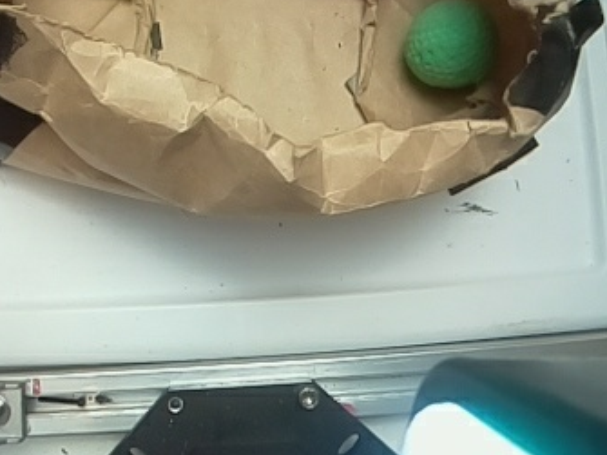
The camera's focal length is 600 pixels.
What's the camera's distance to pixel (308, 249), in centimeters? Roughly is fine. Answer: 30 centimetres.
Depth reading at the green ball, in centimeters? Roughly is fine. It may not be in the frame, in which case answer "None". Answer: 28 centimetres.
